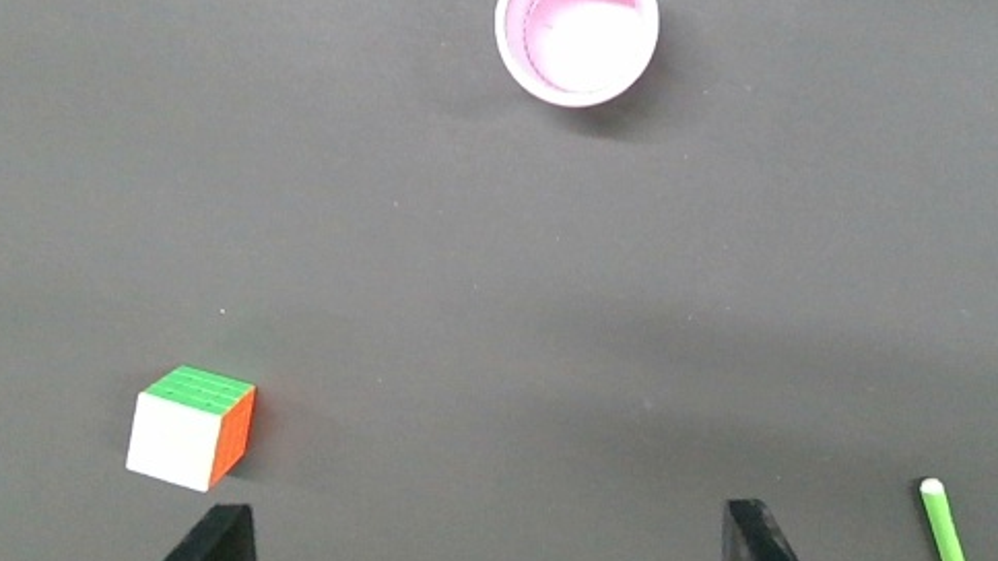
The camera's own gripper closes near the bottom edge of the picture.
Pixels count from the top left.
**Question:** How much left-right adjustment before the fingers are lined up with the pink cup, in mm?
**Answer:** right 30 mm

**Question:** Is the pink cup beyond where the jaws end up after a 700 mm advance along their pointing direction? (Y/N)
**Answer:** N

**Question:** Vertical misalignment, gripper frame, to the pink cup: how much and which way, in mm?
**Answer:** up 188 mm

